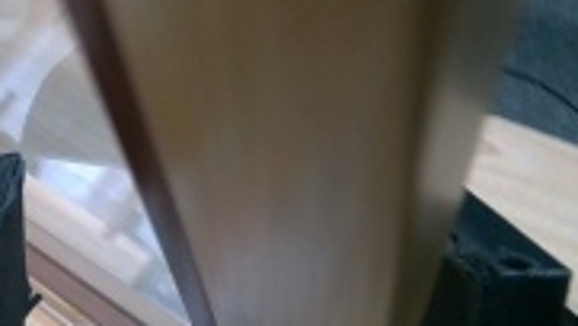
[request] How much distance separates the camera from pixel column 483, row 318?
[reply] 0.077 m
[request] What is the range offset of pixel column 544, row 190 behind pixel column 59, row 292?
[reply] 0.131 m
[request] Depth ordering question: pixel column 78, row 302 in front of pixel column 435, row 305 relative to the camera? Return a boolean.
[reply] False
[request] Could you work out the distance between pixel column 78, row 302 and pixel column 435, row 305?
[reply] 0.101 m
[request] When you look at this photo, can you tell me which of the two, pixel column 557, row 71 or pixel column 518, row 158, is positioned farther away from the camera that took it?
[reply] Pixel column 557, row 71
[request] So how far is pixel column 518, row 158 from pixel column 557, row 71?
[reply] 1.076 m
